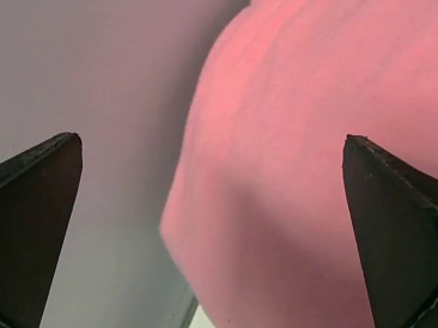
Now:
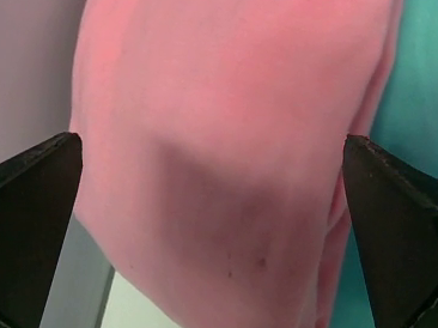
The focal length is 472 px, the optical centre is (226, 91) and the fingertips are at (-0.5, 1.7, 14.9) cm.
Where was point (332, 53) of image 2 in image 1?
out of view
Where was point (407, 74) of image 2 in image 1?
out of view
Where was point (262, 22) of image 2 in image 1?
[391, 100]
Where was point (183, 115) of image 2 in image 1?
[301, 180]
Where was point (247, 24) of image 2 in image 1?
[376, 101]
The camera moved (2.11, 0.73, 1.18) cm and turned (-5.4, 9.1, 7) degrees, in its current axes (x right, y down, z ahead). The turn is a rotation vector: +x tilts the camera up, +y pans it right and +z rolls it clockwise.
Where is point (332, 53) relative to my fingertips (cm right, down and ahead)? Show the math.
In image 1: out of view, so can't triangulate
Depth ≈ 17.9 cm
Right of the camera = (x − centre x) × depth ÷ focal length = (332 − 226) × 17.9 ÷ 472 = 4.0 cm
Down from the camera = (y − centre y) × depth ÷ focal length = (53 − 91) × 17.9 ÷ 472 = -1.4 cm
Offset = (right, down, depth) − fingertips = (4.0, -1.4, 17.9) − (-0.5, 1.7, 14.9) = (4.5, -3.1, 3.0) cm
Is that point where the fingertips would close? no
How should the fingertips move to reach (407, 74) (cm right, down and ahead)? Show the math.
In image 1: out of view, so can't triangulate
Depth ≈ 18.8 cm
Right of the camera = (x − centre x) × depth ÷ focal length = (407 − 226) × 18.8 ÷ 472 = 7.2 cm
Down from the camera = (y − centre y) × depth ÷ focal length = (74 − 91) × 18.8 ÷ 472 = -0.7 cm
Offset = (right, down, depth) − fingertips = (7.2, -0.7, 18.8) − (-0.5, 1.7, 14.9) = (7.7, -2.4, 3.9) cm
Is that point where the fingertips would close? no
